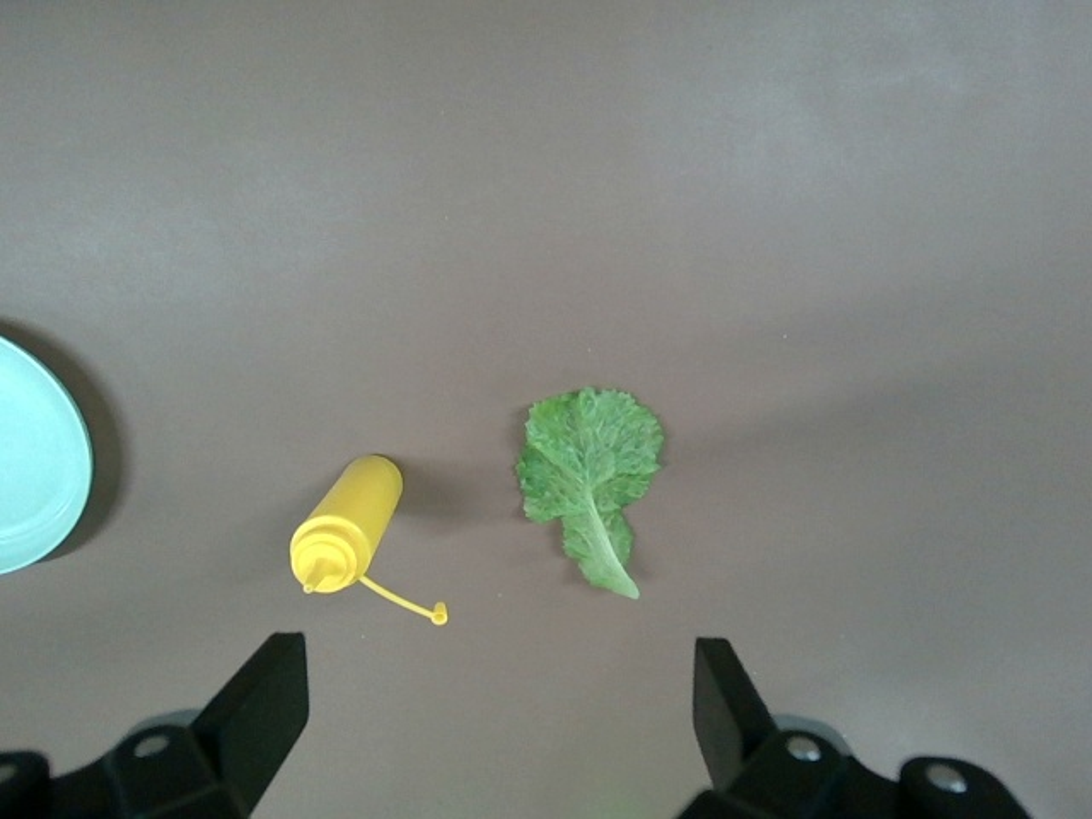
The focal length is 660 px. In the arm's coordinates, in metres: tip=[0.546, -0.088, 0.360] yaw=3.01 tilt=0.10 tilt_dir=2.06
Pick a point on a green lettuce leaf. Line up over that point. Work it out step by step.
Green lettuce leaf: pixel (589, 456)
Going straight down, the gripper lands at: (503, 397)
Offset right in the picture ≈ 0.065 m
Offset up in the picture ≈ -0.046 m
Picture right, in the arm's axes = (cos(yaw), sin(yaw)) = (cos(3.01), sin(3.01)) = (-0.991, 0.131)
Picture up, in the arm's axes = (-sin(yaw), cos(yaw)) = (-0.131, -0.991)
Move = offset right × picture right + offset up × picture up = 0.065 × (-0.991, 0.131) + (-0.046) × (-0.131, -0.991) = (-0.058, 0.054) m
Target = tip + move = (0.546, -0.088) + (-0.058, 0.054) = (0.488, -0.034) m
Distance to move = √((-0.058)² + 0.054²) = 0.079 m
Lined up before moving (within 0.02 m)? 0.079 ≥ 0.02, so no
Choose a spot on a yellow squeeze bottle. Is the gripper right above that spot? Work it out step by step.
Yellow squeeze bottle: pixel (335, 545)
Going straight down, the gripper lands at: (503, 397)
Offset right in the picture ≈ -0.099 m
Offset up in the picture ≈ -0.059 m
Picture right, in the arm's axes = (cos(yaw), sin(yaw)) = (cos(3.01), sin(3.01)) = (-0.991, 0.131)
Picture up, in the arm's axes = (-sin(yaw), cos(yaw)) = (-0.131, -0.991)
Move = offset right × picture right + offset up × picture up = -0.099 × (-0.991, 0.131) + (-0.059) × (-0.131, -0.991) = (0.106, 0.045) m
Target = tip + move = (0.546, -0.088) + (0.106, 0.045) = (0.652, -0.043) m
Distance to move = √(0.106² + 0.045²) = 0.115 m
Lined up (within 0.02 m)? 0.115 ≥ 0.02, so no
